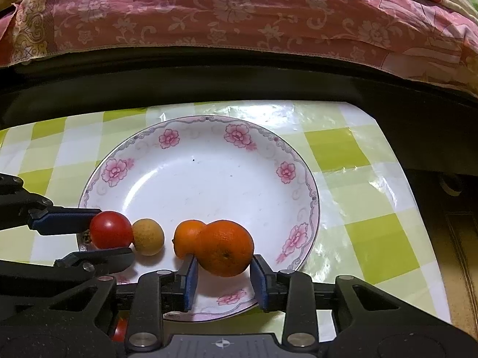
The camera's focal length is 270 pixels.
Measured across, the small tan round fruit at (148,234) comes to 2cm.
